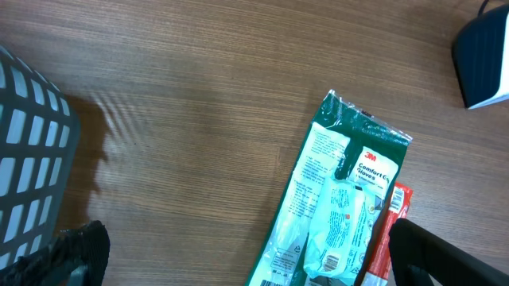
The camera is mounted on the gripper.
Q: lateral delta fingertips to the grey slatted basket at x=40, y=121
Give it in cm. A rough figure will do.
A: Left 17 centimetres.
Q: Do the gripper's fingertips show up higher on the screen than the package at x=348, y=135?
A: No.
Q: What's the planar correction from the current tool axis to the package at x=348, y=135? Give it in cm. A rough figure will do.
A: Right 12 centimetres and down 6 centimetres.
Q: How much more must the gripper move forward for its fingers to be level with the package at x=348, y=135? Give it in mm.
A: Approx. 227 millimetres.
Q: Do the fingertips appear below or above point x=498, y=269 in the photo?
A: Above.
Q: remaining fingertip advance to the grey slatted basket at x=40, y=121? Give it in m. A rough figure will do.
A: Approx. 0.12 metres.
